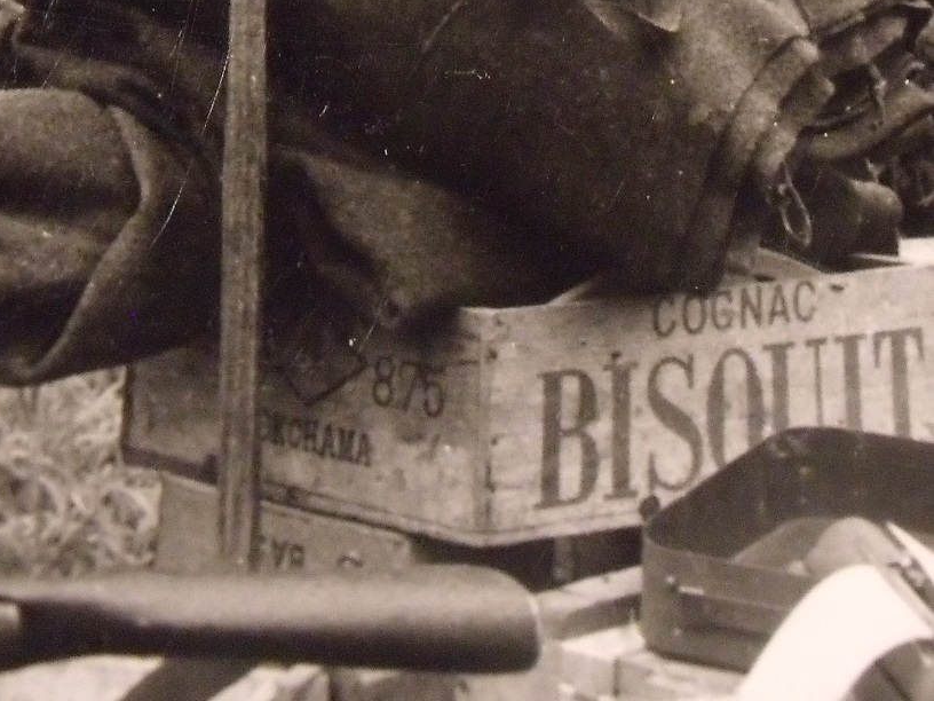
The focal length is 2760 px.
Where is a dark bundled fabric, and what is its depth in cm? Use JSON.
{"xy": [141, 212], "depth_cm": 251.7}
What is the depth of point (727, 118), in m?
2.463
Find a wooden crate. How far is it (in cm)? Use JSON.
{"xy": [276, 538], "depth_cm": 263.8}
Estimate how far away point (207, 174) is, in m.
2.570
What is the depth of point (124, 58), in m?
2.619
